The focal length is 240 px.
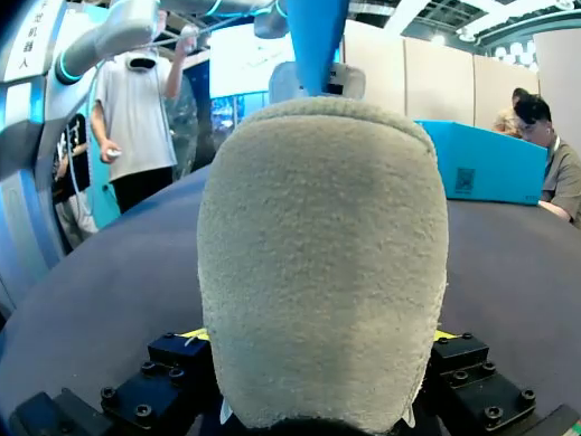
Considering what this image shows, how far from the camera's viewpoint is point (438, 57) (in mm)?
1584

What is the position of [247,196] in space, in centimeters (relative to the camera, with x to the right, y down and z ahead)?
(-1.0, -0.5, 5.5)

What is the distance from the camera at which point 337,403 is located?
4.5cm

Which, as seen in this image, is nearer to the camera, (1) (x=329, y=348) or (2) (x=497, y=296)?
(1) (x=329, y=348)

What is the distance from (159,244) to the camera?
0.27m

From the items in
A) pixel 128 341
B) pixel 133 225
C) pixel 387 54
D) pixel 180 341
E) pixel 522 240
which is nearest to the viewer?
pixel 180 341

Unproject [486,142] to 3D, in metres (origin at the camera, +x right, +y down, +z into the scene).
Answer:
(0.342, -0.148, 0.299)

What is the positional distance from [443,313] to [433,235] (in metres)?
0.12

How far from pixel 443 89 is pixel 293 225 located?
8.367 feet

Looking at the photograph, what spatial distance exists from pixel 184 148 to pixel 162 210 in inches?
79.43

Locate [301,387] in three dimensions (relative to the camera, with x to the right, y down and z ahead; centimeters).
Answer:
(0.2, 4.2, 4.7)

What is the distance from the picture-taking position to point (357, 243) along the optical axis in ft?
0.17

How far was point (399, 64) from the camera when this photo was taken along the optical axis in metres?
1.69

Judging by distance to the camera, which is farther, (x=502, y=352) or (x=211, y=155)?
(x=211, y=155)

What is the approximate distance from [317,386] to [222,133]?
2.36 m

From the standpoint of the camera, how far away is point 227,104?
2007 millimetres

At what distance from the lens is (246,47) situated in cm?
152.3

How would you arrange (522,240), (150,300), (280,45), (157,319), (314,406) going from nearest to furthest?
(314,406) → (157,319) → (150,300) → (522,240) → (280,45)

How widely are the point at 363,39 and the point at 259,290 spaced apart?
88.37 inches

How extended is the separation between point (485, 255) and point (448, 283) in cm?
8.1

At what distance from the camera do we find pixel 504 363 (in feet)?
0.25

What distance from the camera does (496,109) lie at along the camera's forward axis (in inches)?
61.24

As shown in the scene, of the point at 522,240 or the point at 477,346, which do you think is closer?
the point at 477,346
